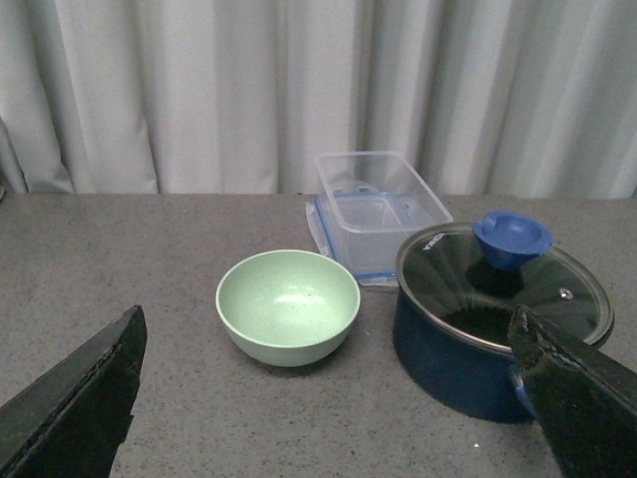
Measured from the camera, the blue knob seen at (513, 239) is 325 mm away.
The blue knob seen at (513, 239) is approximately 46 mm in width.
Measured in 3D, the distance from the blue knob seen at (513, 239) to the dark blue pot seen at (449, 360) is 104 mm.
